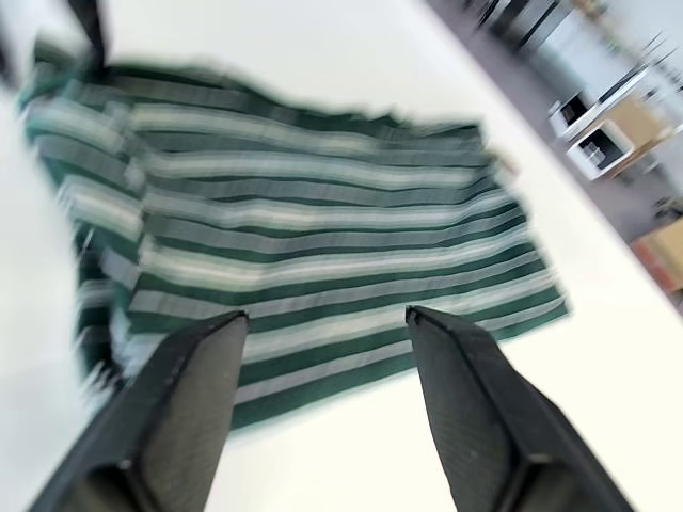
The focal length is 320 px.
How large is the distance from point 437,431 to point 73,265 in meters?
0.173

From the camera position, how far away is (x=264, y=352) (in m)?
0.174

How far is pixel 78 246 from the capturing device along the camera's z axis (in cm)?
15.4

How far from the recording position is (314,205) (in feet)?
0.768

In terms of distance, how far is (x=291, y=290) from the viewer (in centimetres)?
19.7

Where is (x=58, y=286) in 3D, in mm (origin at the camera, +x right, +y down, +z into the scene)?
(-131, 5, 150)

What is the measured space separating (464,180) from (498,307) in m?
0.133

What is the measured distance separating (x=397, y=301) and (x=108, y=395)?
6.66 inches

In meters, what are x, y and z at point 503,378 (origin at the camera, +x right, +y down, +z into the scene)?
(0.031, 0.019, 0.061)

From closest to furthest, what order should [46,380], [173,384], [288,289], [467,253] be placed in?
[173,384], [46,380], [288,289], [467,253]

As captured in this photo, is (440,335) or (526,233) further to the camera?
(526,233)

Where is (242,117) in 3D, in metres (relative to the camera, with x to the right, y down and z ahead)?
(-0.074, -0.120, 0.247)

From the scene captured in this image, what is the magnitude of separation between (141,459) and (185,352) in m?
0.021

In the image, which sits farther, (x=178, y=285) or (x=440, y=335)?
(x=178, y=285)

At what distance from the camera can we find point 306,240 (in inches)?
8.54

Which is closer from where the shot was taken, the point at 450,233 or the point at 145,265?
the point at 145,265

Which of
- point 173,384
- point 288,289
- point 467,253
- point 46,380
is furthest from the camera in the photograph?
point 467,253

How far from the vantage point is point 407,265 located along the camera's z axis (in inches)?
9.74

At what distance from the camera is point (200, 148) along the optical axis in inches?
8.57

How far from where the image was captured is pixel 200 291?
172 mm

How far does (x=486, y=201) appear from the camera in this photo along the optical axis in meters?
0.315

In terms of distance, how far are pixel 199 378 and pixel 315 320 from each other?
0.127 m

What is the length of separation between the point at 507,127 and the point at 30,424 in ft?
1.739
